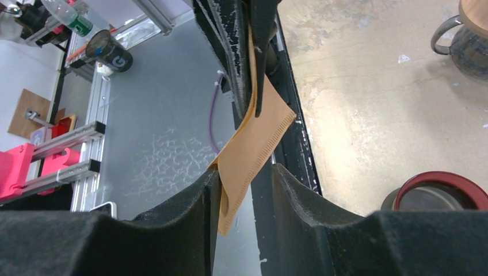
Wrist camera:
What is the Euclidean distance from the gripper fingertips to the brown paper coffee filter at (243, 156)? Around 12 millimetres
